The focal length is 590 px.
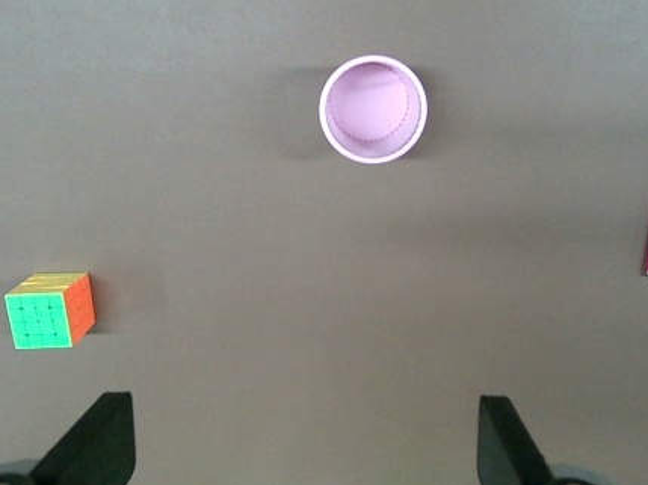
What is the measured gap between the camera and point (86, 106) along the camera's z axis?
1.916ft

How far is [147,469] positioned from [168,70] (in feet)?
1.507

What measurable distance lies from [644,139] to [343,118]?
30.3 cm

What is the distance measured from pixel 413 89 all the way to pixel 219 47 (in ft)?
0.628

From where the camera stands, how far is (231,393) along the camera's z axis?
672 mm

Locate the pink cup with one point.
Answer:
[372, 109]

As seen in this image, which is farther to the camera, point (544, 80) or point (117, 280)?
point (117, 280)

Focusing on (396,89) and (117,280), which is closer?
(396,89)

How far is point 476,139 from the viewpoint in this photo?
1.889ft

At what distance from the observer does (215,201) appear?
607mm

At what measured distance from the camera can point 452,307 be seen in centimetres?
63.0

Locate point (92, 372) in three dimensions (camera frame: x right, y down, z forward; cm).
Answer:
(-25.9, 14.5, 67.2)

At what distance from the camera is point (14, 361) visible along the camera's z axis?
672mm

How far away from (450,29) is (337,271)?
26.8cm

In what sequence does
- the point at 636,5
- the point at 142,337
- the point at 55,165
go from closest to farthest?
1. the point at 636,5
2. the point at 55,165
3. the point at 142,337

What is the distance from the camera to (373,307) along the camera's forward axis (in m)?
0.634

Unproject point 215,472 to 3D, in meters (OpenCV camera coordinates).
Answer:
(-0.127, 0.268, 0.704)

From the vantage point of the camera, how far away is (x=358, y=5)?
54.3 centimetres
